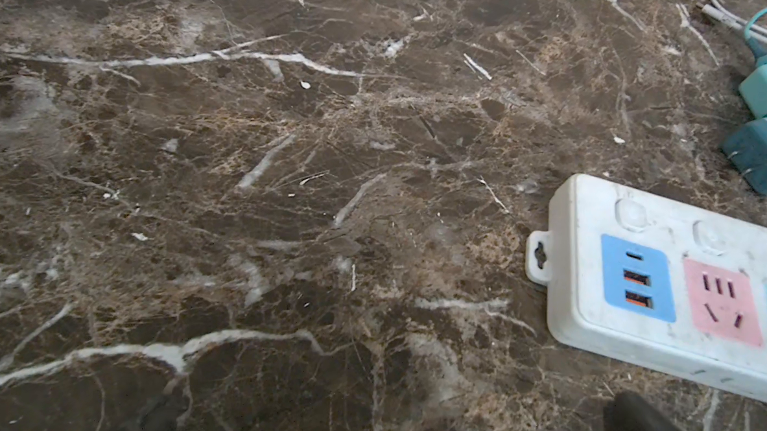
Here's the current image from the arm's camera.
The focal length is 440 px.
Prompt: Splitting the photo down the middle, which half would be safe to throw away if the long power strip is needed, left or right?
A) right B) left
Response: B)

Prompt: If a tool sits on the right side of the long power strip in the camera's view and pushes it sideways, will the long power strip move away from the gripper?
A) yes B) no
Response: B)

